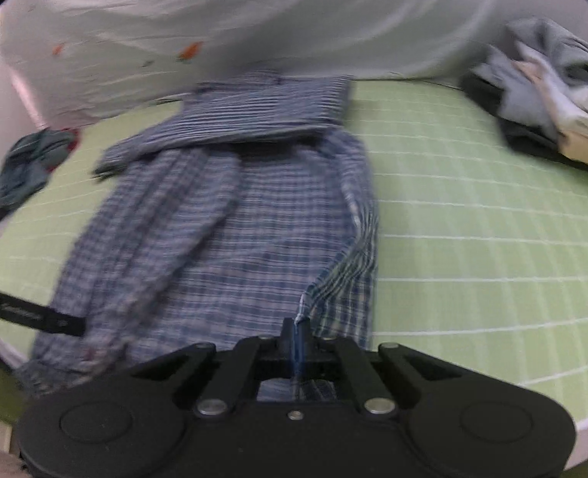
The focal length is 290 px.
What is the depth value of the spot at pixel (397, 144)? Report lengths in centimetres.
34.5 centimetres

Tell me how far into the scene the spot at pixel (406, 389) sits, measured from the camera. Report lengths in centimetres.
6.4 centimetres

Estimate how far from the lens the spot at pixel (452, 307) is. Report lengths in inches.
7.7 inches

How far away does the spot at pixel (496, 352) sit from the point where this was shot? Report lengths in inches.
6.5 inches

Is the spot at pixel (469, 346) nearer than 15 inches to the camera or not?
yes

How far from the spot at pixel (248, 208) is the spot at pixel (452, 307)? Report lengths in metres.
0.214 metres

